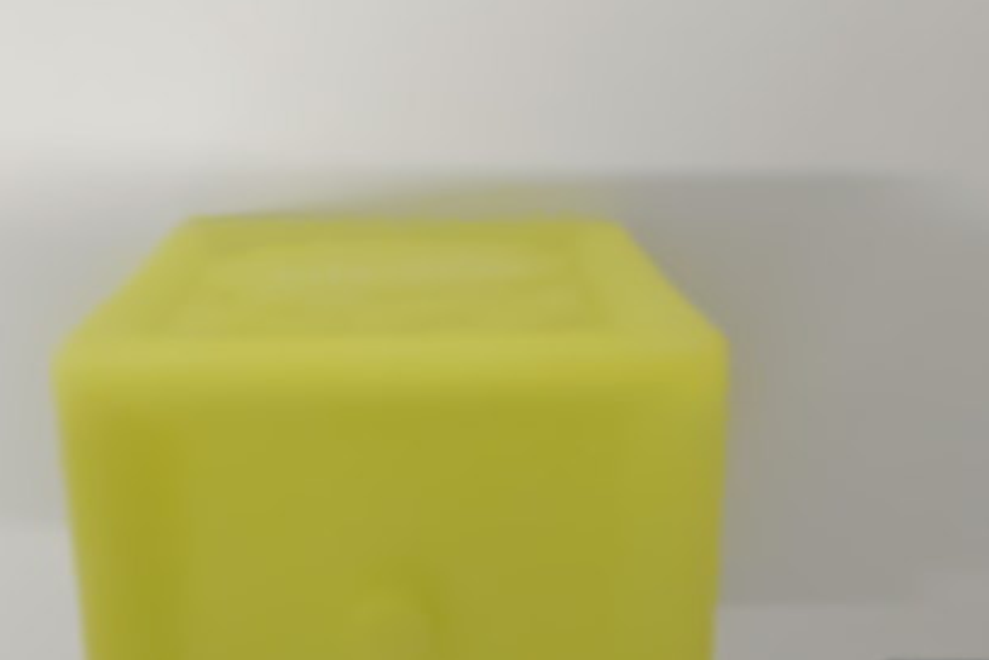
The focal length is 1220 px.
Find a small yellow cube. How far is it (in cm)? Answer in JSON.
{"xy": [395, 465], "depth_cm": 10.5}
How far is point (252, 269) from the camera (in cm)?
13.2
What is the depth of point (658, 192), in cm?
15.0
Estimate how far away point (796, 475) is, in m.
0.161
